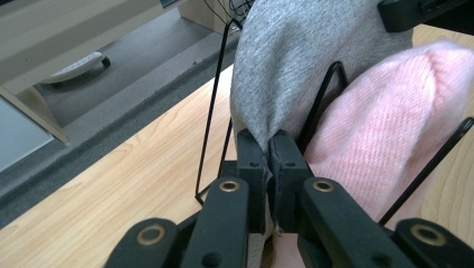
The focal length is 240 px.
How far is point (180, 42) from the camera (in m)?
1.647
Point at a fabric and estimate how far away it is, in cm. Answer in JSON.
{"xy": [389, 123], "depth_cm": 9.6}
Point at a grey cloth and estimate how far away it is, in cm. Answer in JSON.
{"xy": [303, 34], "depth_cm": 9.9}
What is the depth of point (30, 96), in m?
1.240
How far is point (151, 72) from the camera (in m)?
1.494
